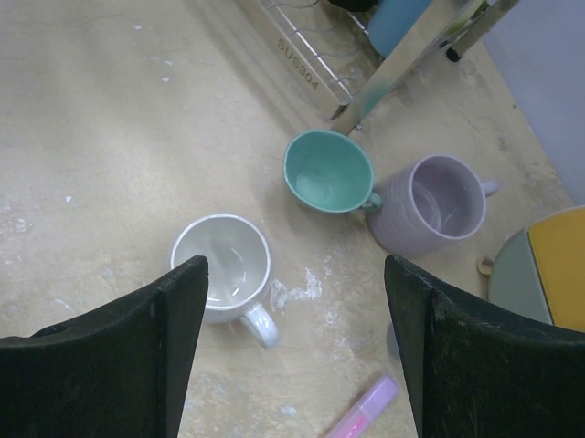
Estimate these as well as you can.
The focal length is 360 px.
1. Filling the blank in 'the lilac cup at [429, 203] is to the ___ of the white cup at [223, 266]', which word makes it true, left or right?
right
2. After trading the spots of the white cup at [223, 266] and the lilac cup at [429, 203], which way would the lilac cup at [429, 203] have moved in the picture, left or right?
left
